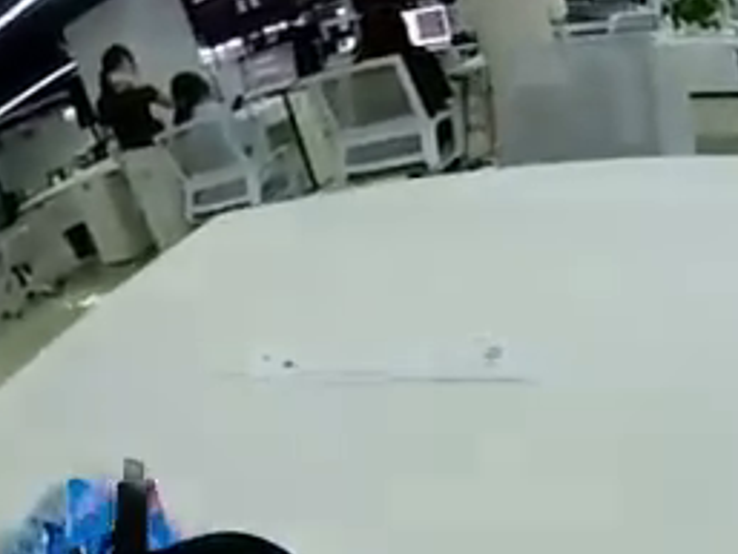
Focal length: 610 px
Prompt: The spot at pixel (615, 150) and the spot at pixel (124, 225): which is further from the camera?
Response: The spot at pixel (124, 225).

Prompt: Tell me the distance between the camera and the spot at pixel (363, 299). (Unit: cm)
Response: ~67 centimetres.

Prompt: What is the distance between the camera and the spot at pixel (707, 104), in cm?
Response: ~458 centimetres.

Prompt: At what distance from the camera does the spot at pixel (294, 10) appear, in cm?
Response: ~342 centimetres.

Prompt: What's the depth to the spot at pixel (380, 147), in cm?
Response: ~274 centimetres.

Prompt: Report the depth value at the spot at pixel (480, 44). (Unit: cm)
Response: ~261 centimetres.

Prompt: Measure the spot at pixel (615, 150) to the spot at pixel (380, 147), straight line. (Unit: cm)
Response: ~142 centimetres.

